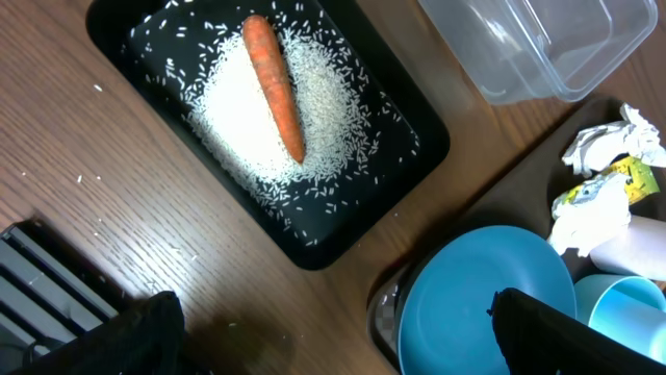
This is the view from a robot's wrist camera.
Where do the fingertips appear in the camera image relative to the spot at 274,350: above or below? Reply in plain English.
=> The fingertips appear above the spot at 274,350 in the camera image.
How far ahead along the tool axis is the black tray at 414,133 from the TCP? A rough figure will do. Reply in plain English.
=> 262 mm ahead.
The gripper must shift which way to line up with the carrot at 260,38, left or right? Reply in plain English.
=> Left, judging by the image.
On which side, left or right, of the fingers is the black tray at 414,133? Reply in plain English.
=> Right, I think.
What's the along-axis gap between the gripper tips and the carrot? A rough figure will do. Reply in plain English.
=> Around 235 mm to go.
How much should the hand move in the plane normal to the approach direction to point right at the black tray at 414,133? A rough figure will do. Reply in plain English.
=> The gripper should go 80 mm to the right and 29 mm down.
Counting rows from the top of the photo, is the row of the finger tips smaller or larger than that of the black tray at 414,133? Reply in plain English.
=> The row number is larger for the finger tips.
